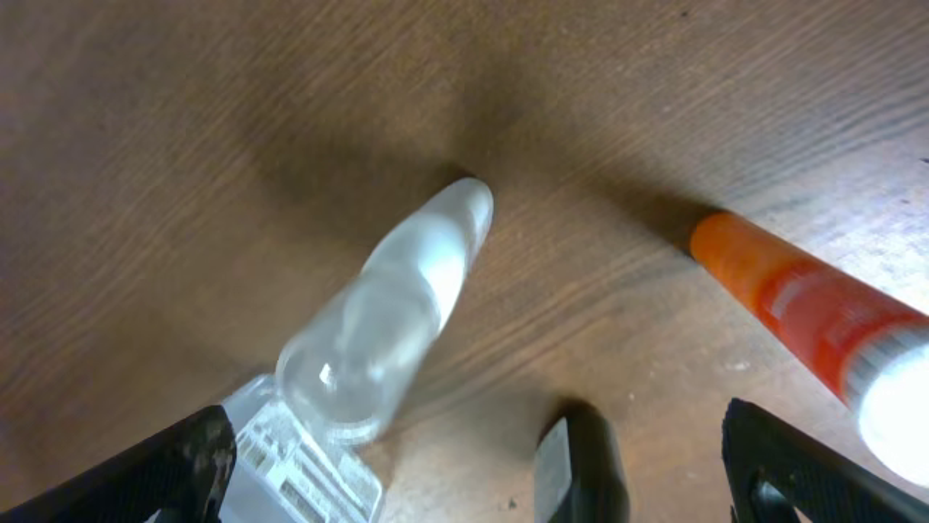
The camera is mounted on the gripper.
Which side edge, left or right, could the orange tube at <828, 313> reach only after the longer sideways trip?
Left.
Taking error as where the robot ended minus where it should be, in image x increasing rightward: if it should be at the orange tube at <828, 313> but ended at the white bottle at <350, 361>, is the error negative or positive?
Negative.
